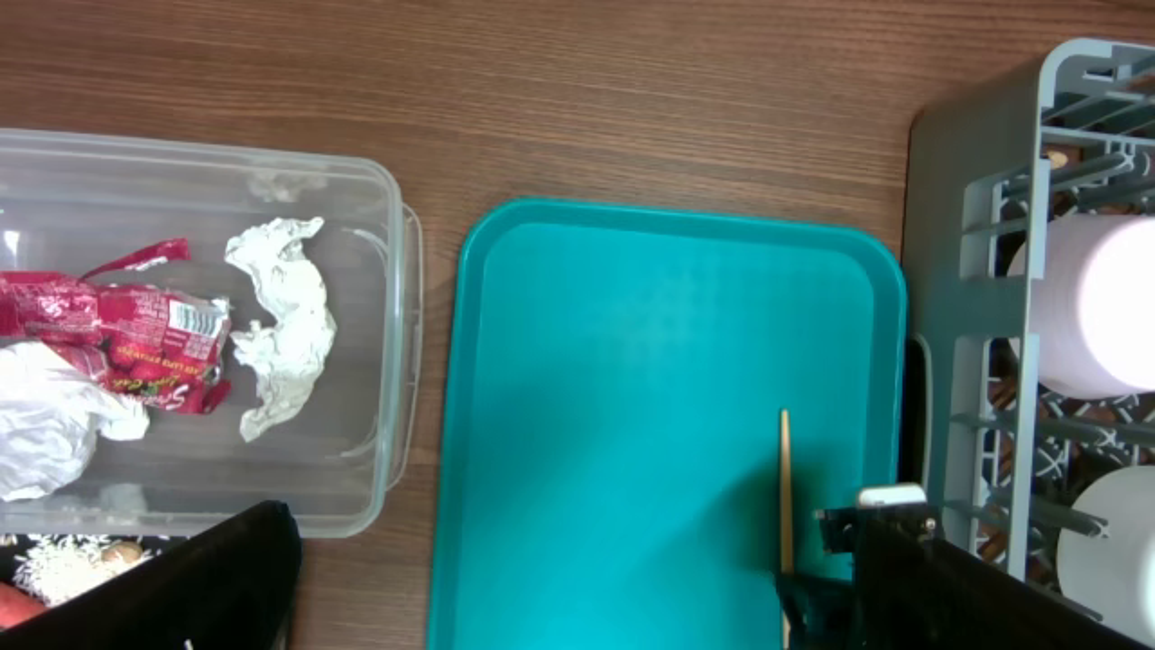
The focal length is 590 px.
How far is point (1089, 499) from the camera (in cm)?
36.9
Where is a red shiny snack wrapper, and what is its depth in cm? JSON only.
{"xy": [138, 334], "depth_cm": 34.7}
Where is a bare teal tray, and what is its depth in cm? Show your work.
Position in the image: (656, 324)
Edges: (446, 421), (896, 455)
Size in the image = √((896 - 446)² + (455 - 421)²) = 451 px
Real size ≈ 30.5 cm
Depth = focal length · real size / size in the image = 590 · 30.5 / 451 = 39.9 cm
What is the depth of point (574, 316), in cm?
39.6
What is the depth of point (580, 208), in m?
0.385
